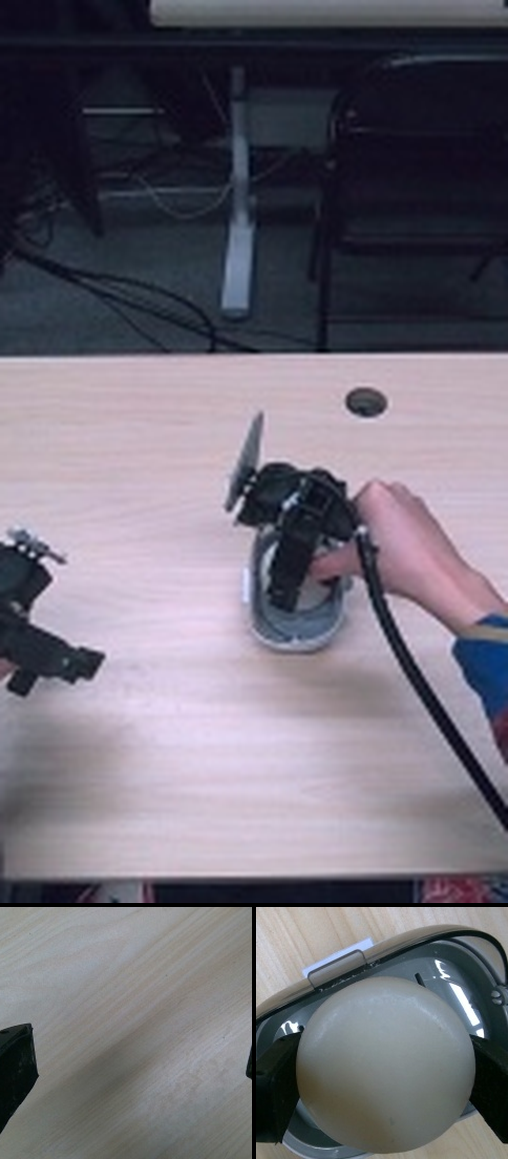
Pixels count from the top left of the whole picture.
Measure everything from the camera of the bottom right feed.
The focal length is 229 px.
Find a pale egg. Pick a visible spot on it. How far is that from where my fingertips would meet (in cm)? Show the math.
Where the fingertips would meet: pixel (378, 1046), depth ≈ 11.2 cm
Pale egg: pixel (385, 1064), depth ≈ 7.5 cm
Forward = object depth - fingertip depth = 7.5 - 11.2 = -3.7 cm
Right of the fingertips ≈ -0.1 cm
Down from the fingertips ≈ 0.4 cm
Total distance = √(forward² + right² + down²) = √((-3.7)² + (-0.1)² + 0.4²) = 3.7 cm
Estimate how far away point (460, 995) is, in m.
0.137
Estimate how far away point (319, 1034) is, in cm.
7.5
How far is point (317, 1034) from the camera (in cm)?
7.6
